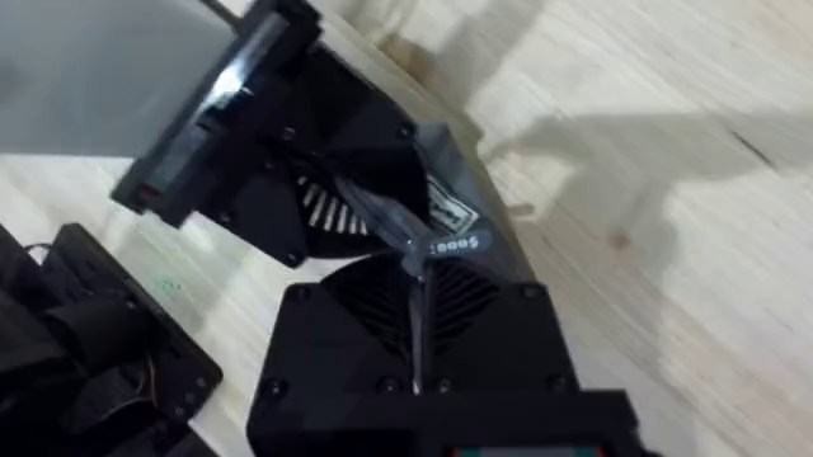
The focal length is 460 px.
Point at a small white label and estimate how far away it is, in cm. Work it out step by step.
Location: (452, 213)
Endpoints: (434, 220), (454, 197)
Apparent span = sqrt((454 - 434)^2 + (220 - 197)^2) = 30 px
Real span ≈ 1.6 cm
Depth = focal length * real span / apparent span = 460 * 1.6 / 30 = 24.5 cm
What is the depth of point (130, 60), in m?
0.119
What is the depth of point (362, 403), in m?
0.113
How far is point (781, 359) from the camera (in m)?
0.267
